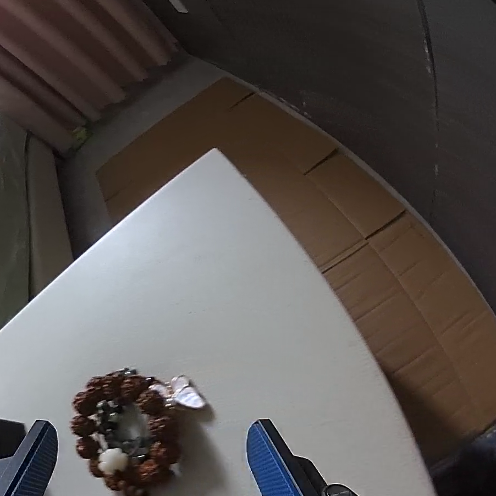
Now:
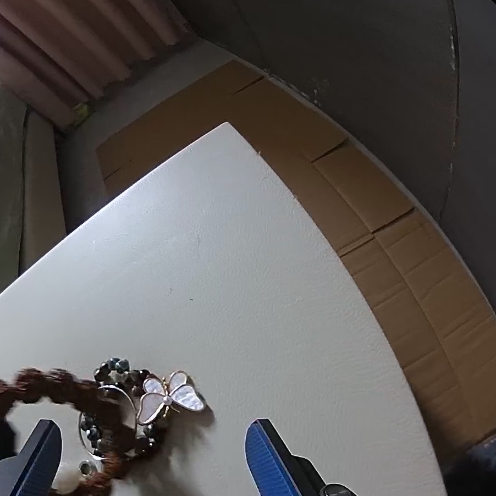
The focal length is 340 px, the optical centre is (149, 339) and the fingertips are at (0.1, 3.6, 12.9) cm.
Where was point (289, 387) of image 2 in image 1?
[287, 390]
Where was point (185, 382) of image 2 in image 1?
[186, 384]
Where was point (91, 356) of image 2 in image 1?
[103, 367]
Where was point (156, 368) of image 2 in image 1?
[161, 374]
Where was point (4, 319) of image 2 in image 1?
[21, 339]
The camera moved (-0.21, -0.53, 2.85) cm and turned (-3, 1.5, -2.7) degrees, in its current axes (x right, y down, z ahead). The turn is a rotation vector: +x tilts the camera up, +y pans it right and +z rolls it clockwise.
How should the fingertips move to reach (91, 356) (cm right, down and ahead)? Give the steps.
In image 1: (103, 367)
Lens distortion: small
With the camera's turn undone = (103, 367) rotated by (3, -1.5, 2.7) degrees = (93, 347)
Parallax in y = 347 - 356 = -9 px, too small to triangulate
Depth ≈ 25.3 cm
Right of the camera = (x - centre x) · depth / focal length = (91 - 149) · 25.3 / 340 = -4.3 cm
Down from the camera = (y - centre y) · depth / focal length = (356 - 339) · 25.3 / 340 = 1.3 cm
Offset = (right, down, depth) - fingertips = (-4.3, 1.3, 25.3) - (0.1, 3.6, 12.9) = (-4.4, -2.3, 12.4) cm
Between the fingers? no
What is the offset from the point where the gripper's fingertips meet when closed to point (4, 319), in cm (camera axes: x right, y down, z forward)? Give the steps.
In image 1: (21, 339)
Lens distortion: small
With the camera's turn undone = (21, 339) rotated by (3, -1.5, 2.7) degrees = (11, 315)
Parallax in x = 11 - 4 = 7 px, too small to triangulate
Depth ≈ 34.1 cm
Right of the camera ≈ -15.6 cm
Down from the camera ≈ -2.2 cm
Offset = (right, down, depth) - fingertips = (-15.6, -2.2, 34.1) - (0.1, 3.6, 12.9) = (-15.7, -5.8, 21.2) cm
Between the fingers? no
